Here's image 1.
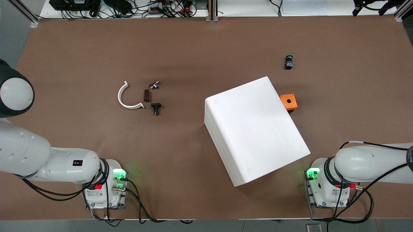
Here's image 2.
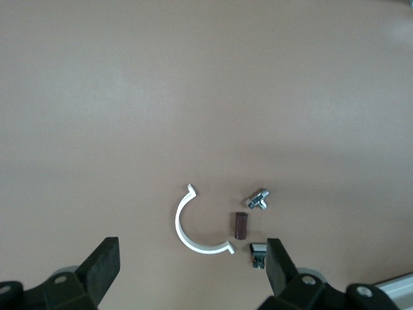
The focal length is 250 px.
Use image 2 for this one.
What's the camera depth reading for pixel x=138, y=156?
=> 586 millimeters.
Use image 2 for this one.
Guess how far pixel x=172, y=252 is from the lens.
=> 624 millimeters.
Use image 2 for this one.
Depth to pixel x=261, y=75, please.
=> 569 millimeters.
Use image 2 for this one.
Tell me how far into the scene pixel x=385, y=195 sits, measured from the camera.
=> 624 millimeters.
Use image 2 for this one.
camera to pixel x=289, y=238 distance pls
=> 631 millimeters.
